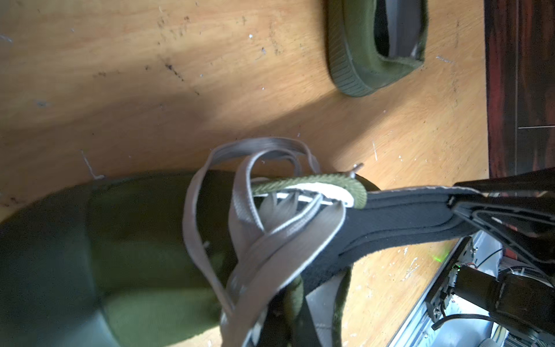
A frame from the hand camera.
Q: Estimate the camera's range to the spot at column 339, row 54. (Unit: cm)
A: 18.2 centimeters.
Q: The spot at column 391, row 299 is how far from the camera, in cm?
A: 33.3 centimeters.
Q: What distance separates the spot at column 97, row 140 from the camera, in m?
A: 0.124 meters.
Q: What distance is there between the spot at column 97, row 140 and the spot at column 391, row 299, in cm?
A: 43.1 centimeters.
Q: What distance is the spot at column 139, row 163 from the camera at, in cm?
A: 13.6 centimeters.
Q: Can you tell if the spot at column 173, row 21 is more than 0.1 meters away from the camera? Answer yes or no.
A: Yes.
